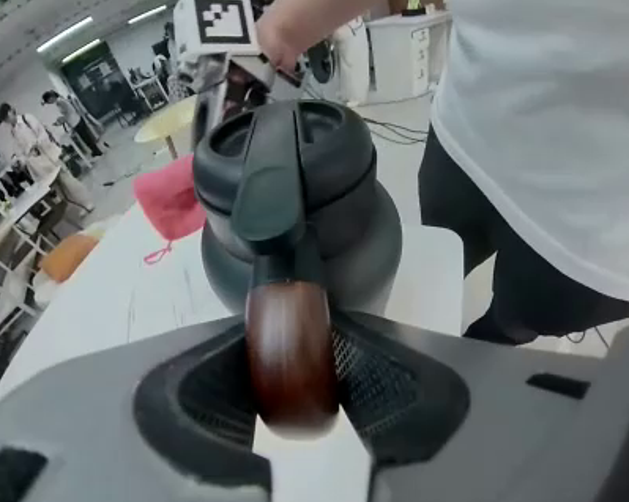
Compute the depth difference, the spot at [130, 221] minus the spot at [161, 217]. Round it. 26 cm
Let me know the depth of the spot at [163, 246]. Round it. 40 cm
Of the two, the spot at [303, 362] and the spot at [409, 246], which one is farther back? the spot at [409, 246]
